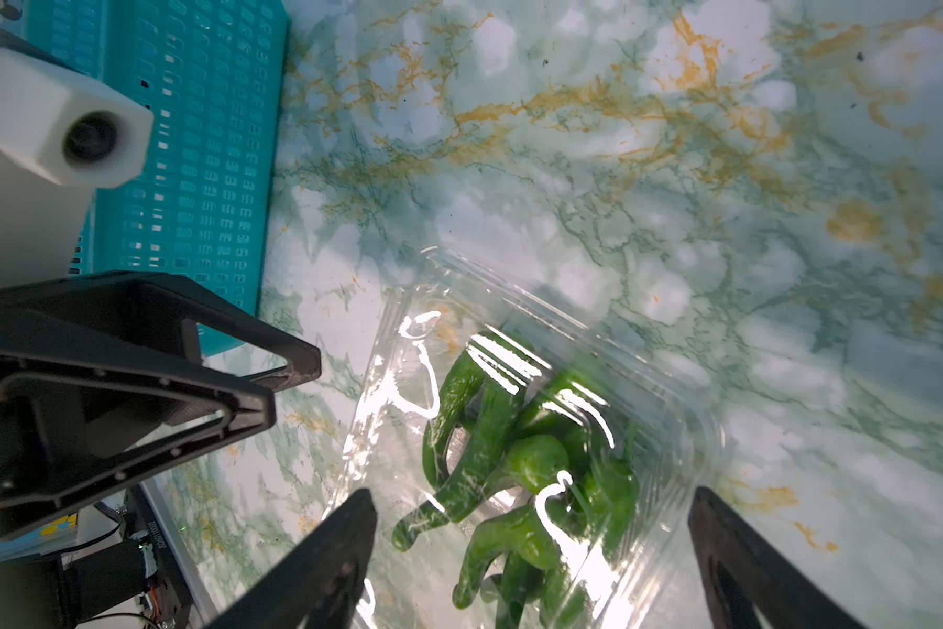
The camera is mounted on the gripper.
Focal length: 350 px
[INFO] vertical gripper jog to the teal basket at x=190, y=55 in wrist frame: Up by 12 cm
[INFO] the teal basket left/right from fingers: Left by 23 cm
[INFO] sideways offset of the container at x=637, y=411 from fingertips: Right by 5 cm
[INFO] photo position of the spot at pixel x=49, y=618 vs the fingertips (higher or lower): Lower
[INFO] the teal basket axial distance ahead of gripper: 22 cm
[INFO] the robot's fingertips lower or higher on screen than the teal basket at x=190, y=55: Lower
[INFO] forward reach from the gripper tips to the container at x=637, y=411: 6 cm
